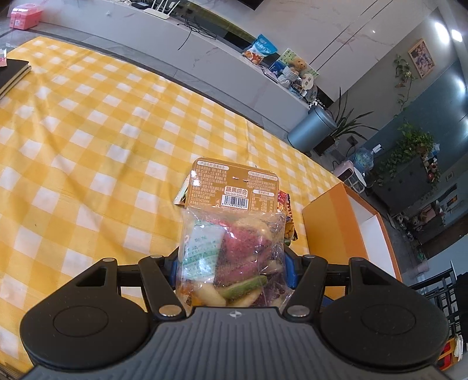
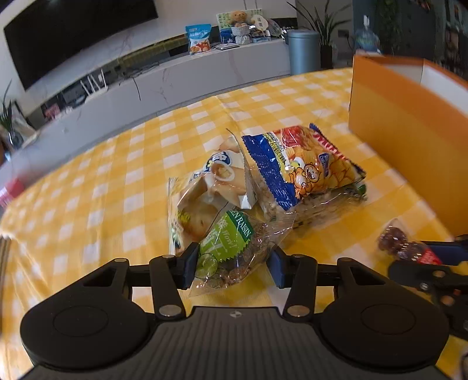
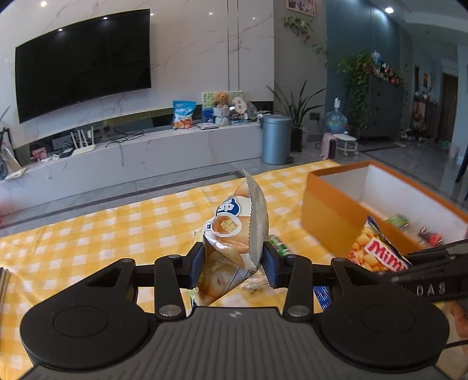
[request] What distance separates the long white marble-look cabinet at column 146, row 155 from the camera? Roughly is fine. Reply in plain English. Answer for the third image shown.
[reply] The camera is separated from the long white marble-look cabinet at column 146, row 155 by 1.5 meters.
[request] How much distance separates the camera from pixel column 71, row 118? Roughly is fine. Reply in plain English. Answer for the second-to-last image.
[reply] Pixel column 71, row 118 sits 1.2 meters from the camera.
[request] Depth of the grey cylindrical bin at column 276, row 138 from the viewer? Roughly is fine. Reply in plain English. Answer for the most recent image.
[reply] The estimated depth of the grey cylindrical bin at column 276, row 138 from the camera is 1.7 meters.
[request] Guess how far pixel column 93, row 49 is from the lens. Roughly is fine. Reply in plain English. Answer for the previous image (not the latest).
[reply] The estimated depth of pixel column 93, row 49 from the camera is 1.1 meters.
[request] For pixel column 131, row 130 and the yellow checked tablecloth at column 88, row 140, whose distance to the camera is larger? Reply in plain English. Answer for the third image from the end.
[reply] Between pixel column 131, row 130 and the yellow checked tablecloth at column 88, row 140, the one lying at greater depth is pixel column 131, row 130.
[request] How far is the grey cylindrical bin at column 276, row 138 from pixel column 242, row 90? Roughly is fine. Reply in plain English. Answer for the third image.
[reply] A string stretched from the grey cylindrical bin at column 276, row 138 to pixel column 242, row 90 would measure 0.6 meters.
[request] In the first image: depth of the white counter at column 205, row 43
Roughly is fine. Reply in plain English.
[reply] As far as I can tell, the white counter at column 205, row 43 is 1.3 meters from the camera.
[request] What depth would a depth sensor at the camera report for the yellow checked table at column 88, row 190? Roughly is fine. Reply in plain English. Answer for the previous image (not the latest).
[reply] The estimated depth of the yellow checked table at column 88, row 190 from the camera is 0.3 meters.
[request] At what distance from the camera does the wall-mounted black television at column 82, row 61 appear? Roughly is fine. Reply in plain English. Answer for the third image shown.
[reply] Looking through the camera, the wall-mounted black television at column 82, row 61 is about 1.1 meters away.
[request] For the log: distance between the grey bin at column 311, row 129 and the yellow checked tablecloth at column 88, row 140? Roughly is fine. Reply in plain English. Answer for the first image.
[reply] The distance separating the grey bin at column 311, row 129 and the yellow checked tablecloth at column 88, row 140 is roughly 1.7 meters.
